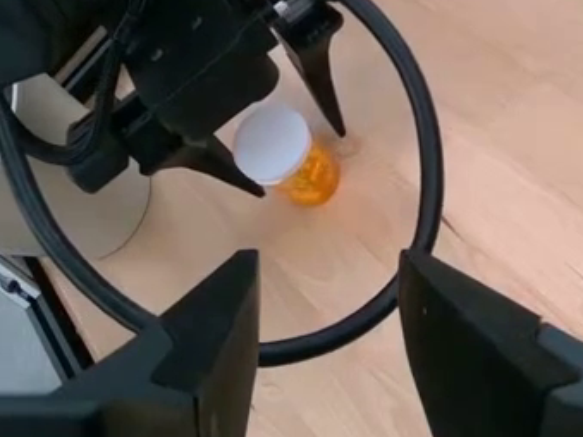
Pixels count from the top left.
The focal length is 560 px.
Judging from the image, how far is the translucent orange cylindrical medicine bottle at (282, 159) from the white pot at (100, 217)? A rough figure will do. Around 15 cm.
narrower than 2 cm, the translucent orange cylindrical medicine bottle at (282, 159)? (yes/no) no
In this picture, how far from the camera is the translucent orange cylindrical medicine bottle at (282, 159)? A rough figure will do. About 30 cm.
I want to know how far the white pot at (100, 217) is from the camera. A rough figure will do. Around 38 cm.
